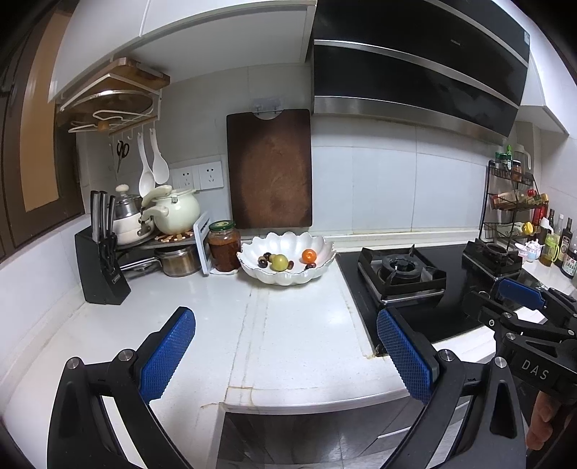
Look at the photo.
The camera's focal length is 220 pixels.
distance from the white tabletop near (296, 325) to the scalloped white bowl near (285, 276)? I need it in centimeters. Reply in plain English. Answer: The direct distance between the white tabletop near (296, 325) and the scalloped white bowl near (285, 276) works out to 12.4 centimetres.
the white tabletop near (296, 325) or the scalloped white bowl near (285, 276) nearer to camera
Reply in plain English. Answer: When the white tabletop near (296, 325) and the scalloped white bowl near (285, 276) are compared by distance to the camera, the closer is the white tabletop.
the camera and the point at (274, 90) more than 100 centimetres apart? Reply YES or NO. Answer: NO.
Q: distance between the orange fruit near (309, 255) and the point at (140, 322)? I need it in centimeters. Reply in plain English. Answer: The distance separating the orange fruit near (309, 255) and the point at (140, 322) is roughly 51.5 centimetres.
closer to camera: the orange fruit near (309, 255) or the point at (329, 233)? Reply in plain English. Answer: Between the orange fruit near (309, 255) and the point at (329, 233), the lens is nearest to the orange fruit near (309, 255).
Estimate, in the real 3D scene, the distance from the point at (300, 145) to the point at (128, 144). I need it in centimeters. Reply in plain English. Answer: Straight-line distance, the point at (300, 145) to the point at (128, 144): 58.6 centimetres.
